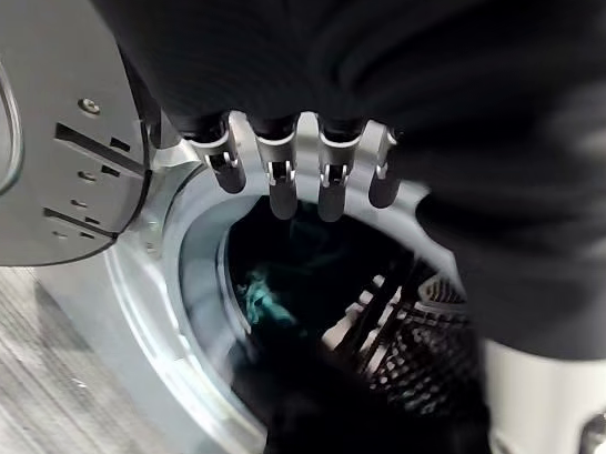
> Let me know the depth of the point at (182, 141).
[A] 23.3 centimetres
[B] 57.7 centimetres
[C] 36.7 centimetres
A
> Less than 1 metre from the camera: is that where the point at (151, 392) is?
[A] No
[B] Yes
B
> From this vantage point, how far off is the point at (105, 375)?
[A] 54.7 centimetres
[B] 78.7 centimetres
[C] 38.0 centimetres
A
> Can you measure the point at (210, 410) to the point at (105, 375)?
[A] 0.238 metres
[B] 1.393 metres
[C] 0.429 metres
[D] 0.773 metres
A
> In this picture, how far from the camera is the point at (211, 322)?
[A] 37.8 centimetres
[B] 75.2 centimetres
A
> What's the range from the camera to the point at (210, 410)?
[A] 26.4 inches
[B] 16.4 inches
B
